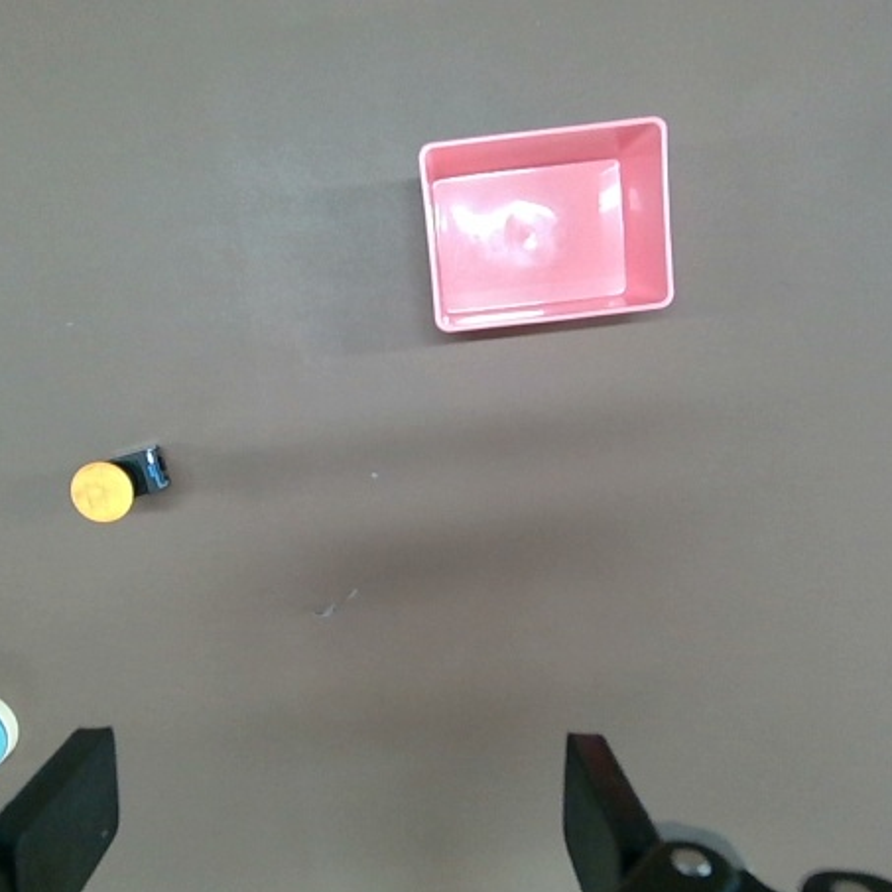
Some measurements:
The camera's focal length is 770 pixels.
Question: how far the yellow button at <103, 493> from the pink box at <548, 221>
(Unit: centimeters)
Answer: Estimated: 34 centimeters.

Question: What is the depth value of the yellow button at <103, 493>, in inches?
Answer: That's 19 inches.

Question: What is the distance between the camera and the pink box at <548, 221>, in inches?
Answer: The pink box at <548, 221> sits about 20 inches away.

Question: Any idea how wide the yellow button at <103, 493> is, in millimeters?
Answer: I'd say 38 millimeters.

